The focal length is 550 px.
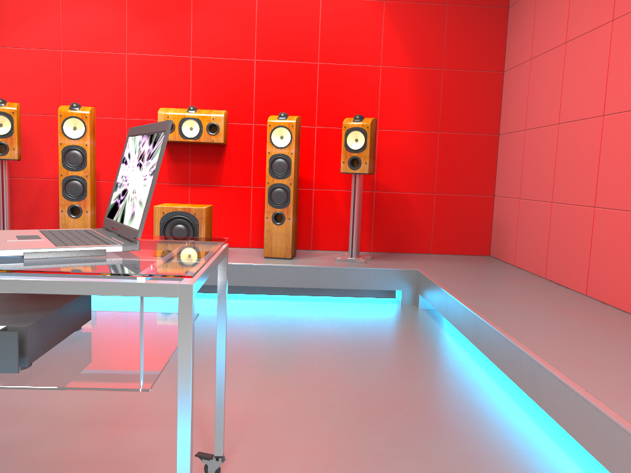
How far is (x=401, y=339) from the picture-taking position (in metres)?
2.97

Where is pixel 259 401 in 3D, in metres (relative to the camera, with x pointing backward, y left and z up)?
(-2.09, 0.22, -0.63)

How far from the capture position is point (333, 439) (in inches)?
71.5

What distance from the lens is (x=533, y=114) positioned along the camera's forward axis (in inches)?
151

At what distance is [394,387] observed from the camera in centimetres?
229

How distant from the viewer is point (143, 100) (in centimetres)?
430

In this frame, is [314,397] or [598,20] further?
[598,20]

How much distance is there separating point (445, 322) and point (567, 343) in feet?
4.05

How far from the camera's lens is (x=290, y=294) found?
155 inches

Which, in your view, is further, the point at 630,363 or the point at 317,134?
the point at 317,134

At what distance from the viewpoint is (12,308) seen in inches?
44.6

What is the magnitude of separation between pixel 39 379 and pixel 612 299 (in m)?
2.75

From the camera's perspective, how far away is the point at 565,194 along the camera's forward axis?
11.0 ft

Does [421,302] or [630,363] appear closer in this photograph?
[630,363]

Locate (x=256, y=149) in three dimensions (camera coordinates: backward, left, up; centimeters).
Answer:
(-438, 48, 69)

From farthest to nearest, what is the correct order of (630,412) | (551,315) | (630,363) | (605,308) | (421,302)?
1. (421,302)
2. (605,308)
3. (551,315)
4. (630,363)
5. (630,412)

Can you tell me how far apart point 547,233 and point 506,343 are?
163 cm

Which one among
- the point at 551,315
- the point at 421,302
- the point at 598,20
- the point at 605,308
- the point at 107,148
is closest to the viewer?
the point at 551,315

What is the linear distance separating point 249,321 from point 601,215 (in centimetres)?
205

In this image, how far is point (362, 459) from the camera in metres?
1.69

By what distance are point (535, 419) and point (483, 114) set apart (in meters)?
2.98

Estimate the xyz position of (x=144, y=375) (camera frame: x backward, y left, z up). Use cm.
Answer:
(-103, 32, -26)

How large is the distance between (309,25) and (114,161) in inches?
74.0
